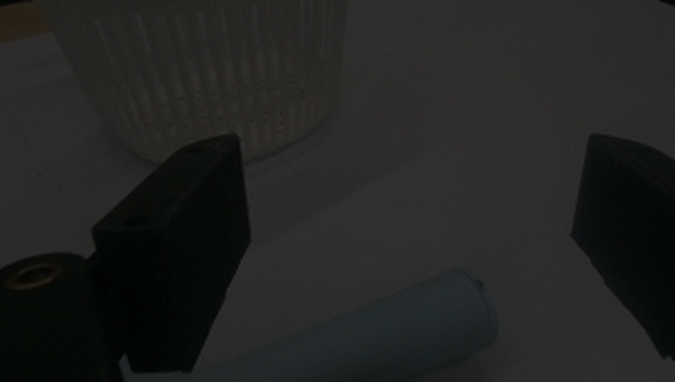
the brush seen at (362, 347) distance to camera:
14.8 cm
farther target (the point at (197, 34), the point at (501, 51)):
the point at (501, 51)
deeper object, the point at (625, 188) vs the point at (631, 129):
the point at (631, 129)
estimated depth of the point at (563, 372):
17.0 cm
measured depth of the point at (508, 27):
37.1 cm
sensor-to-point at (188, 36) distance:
18.9 cm
